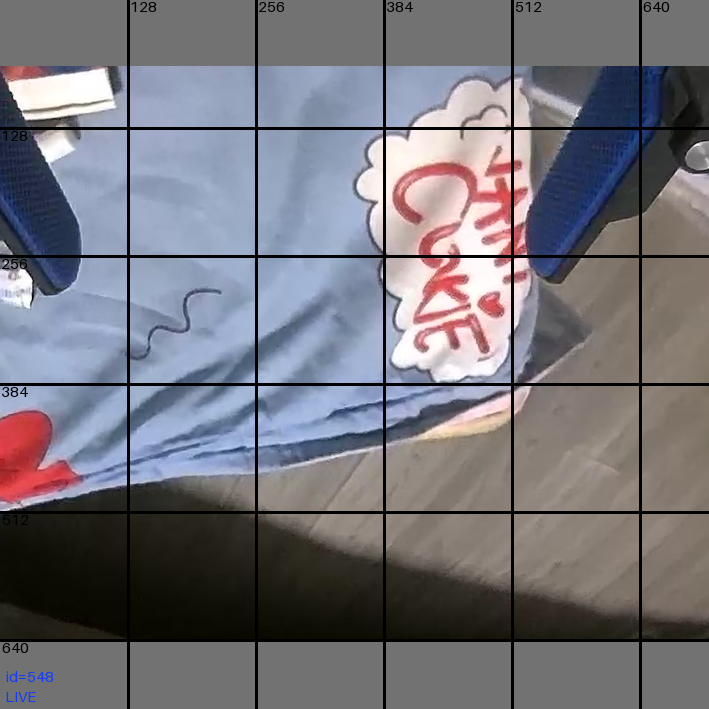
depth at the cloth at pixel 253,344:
28.1 cm.
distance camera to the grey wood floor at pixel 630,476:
74.0 cm.
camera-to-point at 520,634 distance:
96.1 cm.
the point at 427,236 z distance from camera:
24.2 cm.
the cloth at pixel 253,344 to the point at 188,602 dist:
66.7 cm.
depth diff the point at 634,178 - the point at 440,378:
-21.9 cm.
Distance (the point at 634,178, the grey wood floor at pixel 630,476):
76.9 cm.
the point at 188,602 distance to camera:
79.2 cm.
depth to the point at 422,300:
26.0 cm.
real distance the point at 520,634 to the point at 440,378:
87.4 cm.
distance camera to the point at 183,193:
23.9 cm.
